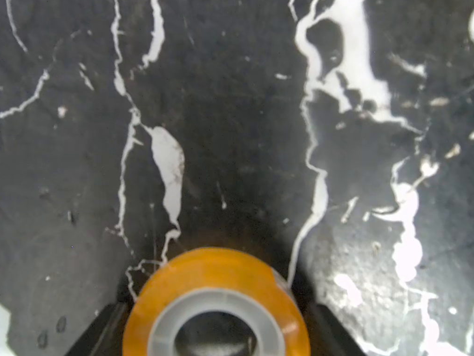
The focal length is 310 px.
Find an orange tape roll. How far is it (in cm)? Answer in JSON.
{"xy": [211, 280], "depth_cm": 7.8}
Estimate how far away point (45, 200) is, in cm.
8.3
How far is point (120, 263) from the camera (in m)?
0.086
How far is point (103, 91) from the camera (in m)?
0.078
